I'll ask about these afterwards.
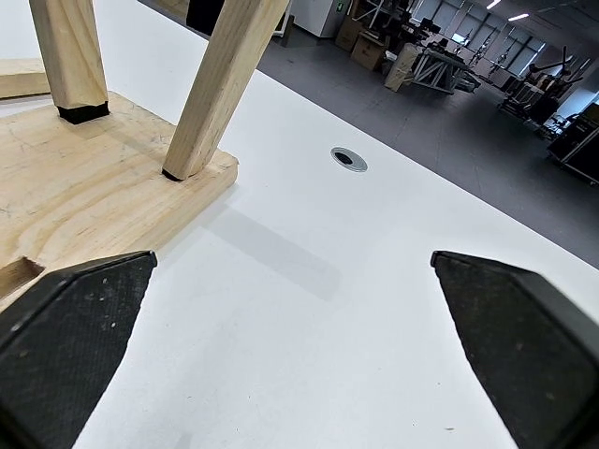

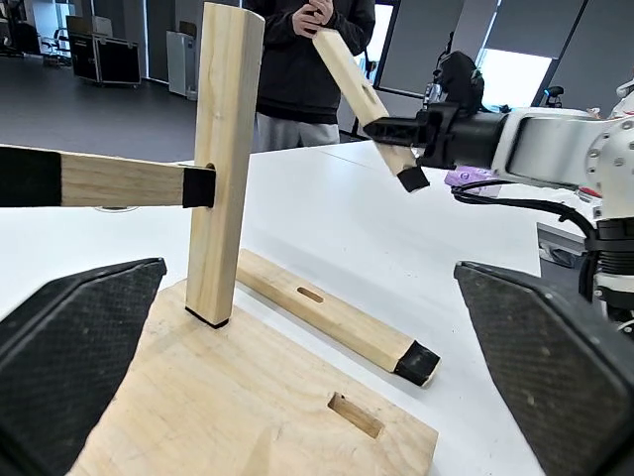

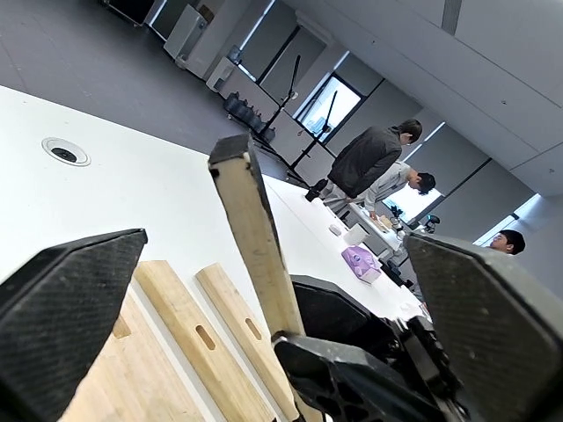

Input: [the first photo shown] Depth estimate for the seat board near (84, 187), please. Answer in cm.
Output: roughly 17.9 cm
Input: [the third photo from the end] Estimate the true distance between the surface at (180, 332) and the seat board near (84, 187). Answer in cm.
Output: roughly 10.9 cm
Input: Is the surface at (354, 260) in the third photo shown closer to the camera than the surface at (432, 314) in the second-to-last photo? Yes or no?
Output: no
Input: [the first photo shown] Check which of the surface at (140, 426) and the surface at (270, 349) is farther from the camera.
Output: the surface at (270, 349)
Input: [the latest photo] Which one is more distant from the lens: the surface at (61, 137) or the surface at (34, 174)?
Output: the surface at (61, 137)
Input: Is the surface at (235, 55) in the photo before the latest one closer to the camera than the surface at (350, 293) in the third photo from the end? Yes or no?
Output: yes
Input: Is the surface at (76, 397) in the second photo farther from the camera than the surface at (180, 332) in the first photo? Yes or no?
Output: no
